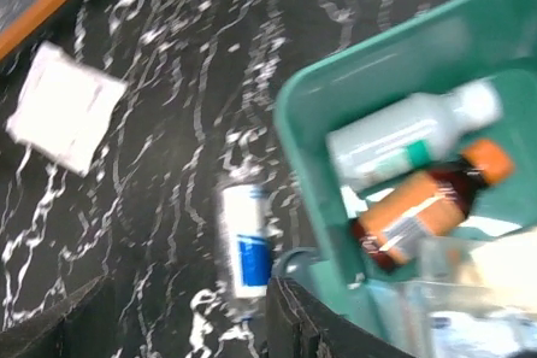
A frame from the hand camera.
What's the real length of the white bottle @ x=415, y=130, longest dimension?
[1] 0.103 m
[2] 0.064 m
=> 1
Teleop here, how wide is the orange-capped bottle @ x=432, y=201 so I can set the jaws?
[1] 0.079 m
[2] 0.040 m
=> 2
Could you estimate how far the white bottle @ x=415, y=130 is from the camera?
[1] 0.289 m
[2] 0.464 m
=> 1
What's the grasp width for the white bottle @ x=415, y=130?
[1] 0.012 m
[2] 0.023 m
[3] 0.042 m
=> 3
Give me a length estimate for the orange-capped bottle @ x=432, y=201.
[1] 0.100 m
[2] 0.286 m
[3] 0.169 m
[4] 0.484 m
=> 1
